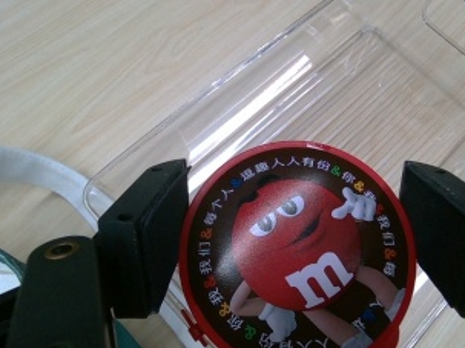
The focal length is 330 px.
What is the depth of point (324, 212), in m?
0.078
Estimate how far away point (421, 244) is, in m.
0.091
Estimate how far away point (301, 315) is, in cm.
7.2
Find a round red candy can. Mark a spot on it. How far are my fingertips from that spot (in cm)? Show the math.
Where the fingertips would meet: at (303, 190), depth ≈ 11.2 cm
Round red candy can: at (293, 259), depth ≈ 7.5 cm
Ahead = object depth - fingertip depth = 7.5 - 11.2 = -3.7 cm
Right of the fingertips ≈ -0.5 cm
Down from the fingertips ≈ 1.5 cm
Total distance = sqrt(ahead^2 + right^2 + down^2) = sqrt((-3.7)^2 + (-0.5)^2 + 1.5^2) = 4.0 cm
